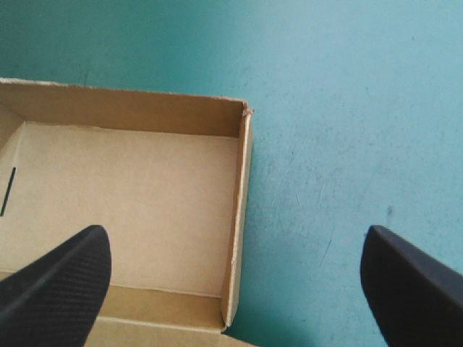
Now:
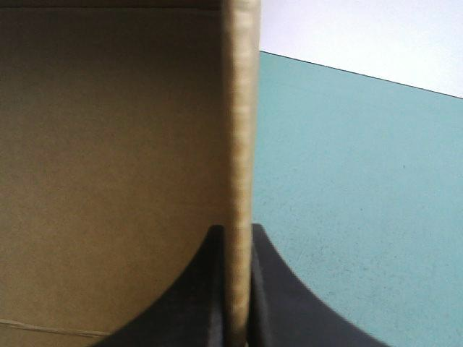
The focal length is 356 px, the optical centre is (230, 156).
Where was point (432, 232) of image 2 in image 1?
[441, 100]
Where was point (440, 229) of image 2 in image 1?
[450, 96]
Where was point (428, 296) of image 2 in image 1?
[435, 162]
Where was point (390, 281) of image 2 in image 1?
[396, 152]
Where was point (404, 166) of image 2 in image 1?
[412, 37]
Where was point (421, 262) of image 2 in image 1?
[429, 130]
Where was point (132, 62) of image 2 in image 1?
out of view
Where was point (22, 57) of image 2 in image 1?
out of view
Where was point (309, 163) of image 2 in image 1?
[310, 49]
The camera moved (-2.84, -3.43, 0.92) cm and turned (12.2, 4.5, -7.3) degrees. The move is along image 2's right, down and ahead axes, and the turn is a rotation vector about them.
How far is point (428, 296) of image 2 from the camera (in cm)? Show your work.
Match in image 1: (435, 162)
Lens distortion: small
Corrected for the turn = (435, 162) rotated by (-12.2, -4.5, 7.3) degrees = (398, 262)
Shift in y = 262 − 296 = -34 px
Pixels from centre = 262 − 156 = 106 px
Depth = (focal length × move down − pixels from centre × move ahead) ÷ shift = (356 × (-3.43) − 106 × 0.92) ÷ (-34) = (-1221.08 − 97.52) ÷ (-34) = -1318.6 ÷ (-34) = 38.8 cm
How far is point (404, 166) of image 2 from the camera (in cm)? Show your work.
Match in image 1: (412, 37)
Lens distortion: small
Corrected for the turn = (412, 37) rotated by (-12.2, -4.5, 7.3) degrees = (380, 140)
Shift in y = 140 − 166 = -26 px
Pixels from centre = 140 − 156 = -16 px
Depth = (focal length × move down − pixels from centre × move ahead) ÷ shift = (356 × (-3.43) − (-16) × 0.92) ÷ (-26) = (-1221.08 − (-14.72)) ÷ (-26) = -1206.36 ÷ (-26) = 46.4 cm
